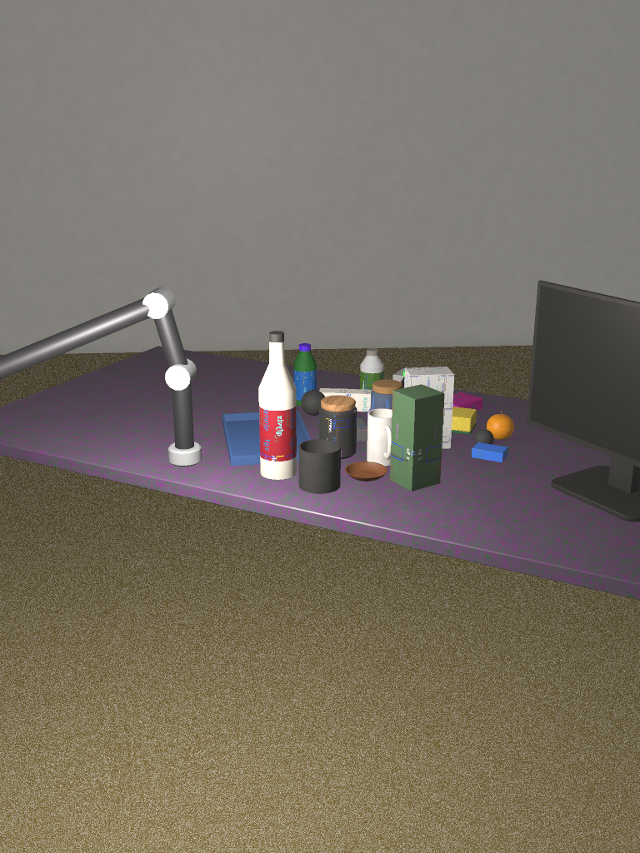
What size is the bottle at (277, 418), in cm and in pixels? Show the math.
Actual size ≈ 30.7 cm
Edge pixels: (276, 331), (279, 479)
Apparent size = sqrt((279 - 276)^2 + (479 - 331)^2) = 148 px
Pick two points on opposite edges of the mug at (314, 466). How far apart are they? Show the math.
Actual size ≈ 8.1 cm
Edge pixels: (299, 466), (340, 466)
Apparent size = 340 - 299 = 41 px
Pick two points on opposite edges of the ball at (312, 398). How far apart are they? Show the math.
Actual size ≈ 5.9 cm
Edge pixels: (308, 413), (315, 390)
Apparent size = sqrt((315 - 308)^2 + (413 - 390)^2) = 24 px
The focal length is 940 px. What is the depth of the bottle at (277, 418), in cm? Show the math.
Distance from the camera = focal length * actual size / apparent size = 940 * 30.7 / 148 = 195.0 cm
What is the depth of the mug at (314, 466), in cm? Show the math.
Distance from the camera = focal length * actual size / apparent size = 940 * 8.1 / 41 = 185.7 cm
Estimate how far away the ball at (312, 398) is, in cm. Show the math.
Distance from the camera = focal length * actual size / apparent size = 940 * 5.9 / 24 = 231.1 cm
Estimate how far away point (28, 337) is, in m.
5.458
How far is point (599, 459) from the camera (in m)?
2.052
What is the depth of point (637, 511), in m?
1.780
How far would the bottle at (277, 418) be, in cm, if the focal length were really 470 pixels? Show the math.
Distance from the camera = focal length * actual size / apparent size = 470 * 30.7 / 148 = 97.5 cm
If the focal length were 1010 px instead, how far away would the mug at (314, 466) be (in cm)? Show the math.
Distance from the camera = focal length * actual size / apparent size = 1010 * 8.1 / 41 = 199.5 cm
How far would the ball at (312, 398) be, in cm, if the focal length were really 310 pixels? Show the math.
Distance from the camera = focal length * actual size / apparent size = 310 * 5.9 / 24 = 76.2 cm
